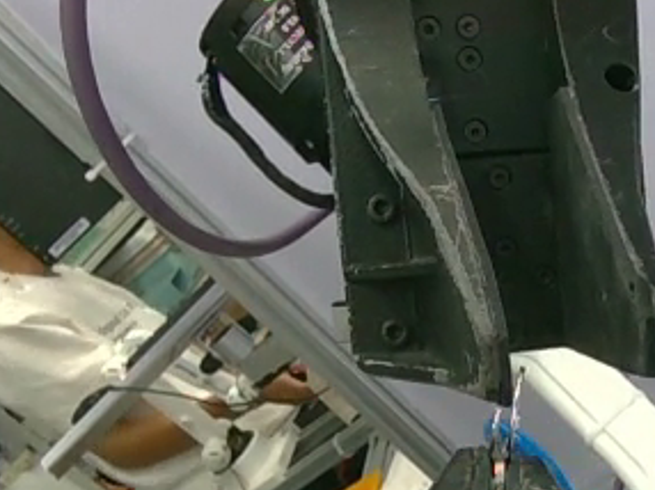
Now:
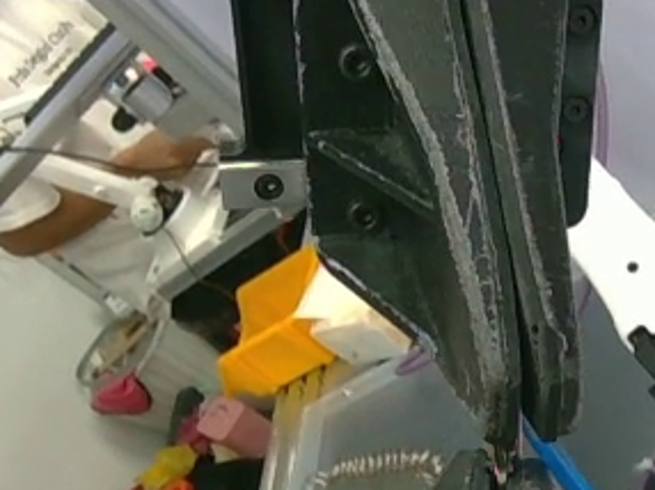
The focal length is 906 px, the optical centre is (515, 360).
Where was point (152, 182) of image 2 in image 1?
[227, 423]
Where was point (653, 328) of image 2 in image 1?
out of view
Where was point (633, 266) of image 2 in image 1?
out of view
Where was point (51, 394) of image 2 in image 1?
out of view
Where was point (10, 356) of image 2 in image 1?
out of view
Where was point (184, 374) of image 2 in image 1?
out of view
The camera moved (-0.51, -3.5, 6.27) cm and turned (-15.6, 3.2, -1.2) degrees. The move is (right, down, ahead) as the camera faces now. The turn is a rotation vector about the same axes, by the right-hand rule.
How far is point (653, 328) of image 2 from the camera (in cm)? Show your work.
Same point in image 1: out of view, so can't triangulate
Estimated depth ≈ 50.5 cm
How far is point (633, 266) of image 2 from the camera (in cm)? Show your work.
Same point in image 1: out of view, so can't triangulate
Estimated depth ≈ 51.2 cm
